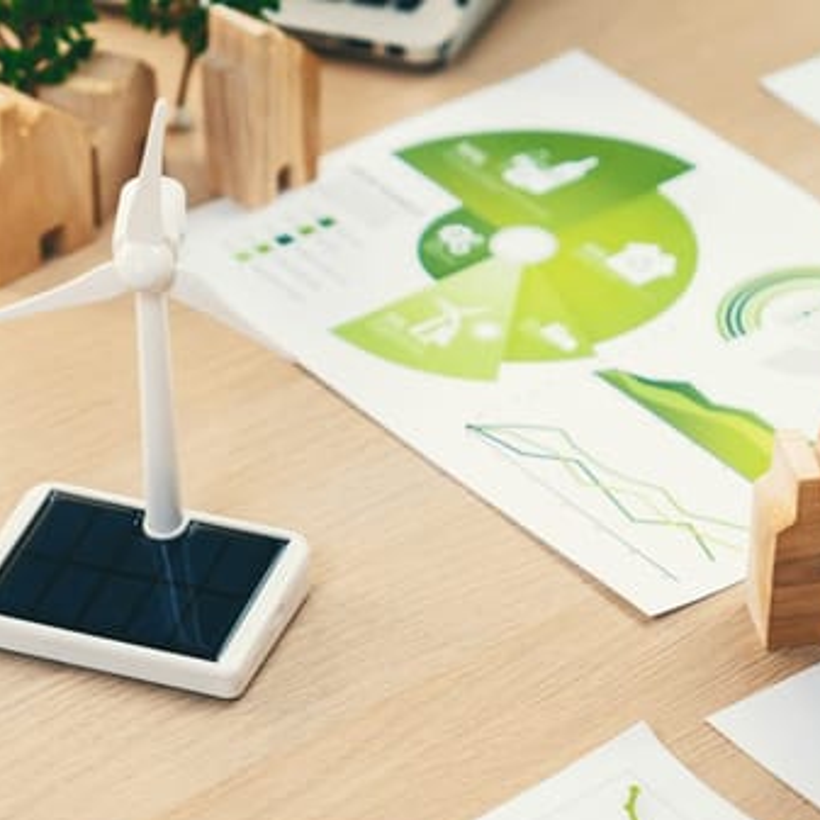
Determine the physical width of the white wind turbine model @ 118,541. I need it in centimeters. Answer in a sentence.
The white wind turbine model @ 118,541 has a width of 8.2 centimeters.
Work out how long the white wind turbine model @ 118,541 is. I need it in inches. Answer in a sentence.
End to end, the white wind turbine model @ 118,541 spans about 6.5 inches.
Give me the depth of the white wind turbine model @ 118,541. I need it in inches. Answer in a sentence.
The white wind turbine model @ 118,541 appears at a camera distance of 45.4 inches.
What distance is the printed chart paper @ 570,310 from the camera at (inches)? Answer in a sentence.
The printed chart paper @ 570,310 lies at roughly 50.0 inches from the camera.
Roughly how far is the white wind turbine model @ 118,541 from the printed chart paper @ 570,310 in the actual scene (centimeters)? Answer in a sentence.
Between the white wind turbine model @ 118,541 and the printed chart paper @ 570,310, the distance is 19.2 centimeters.
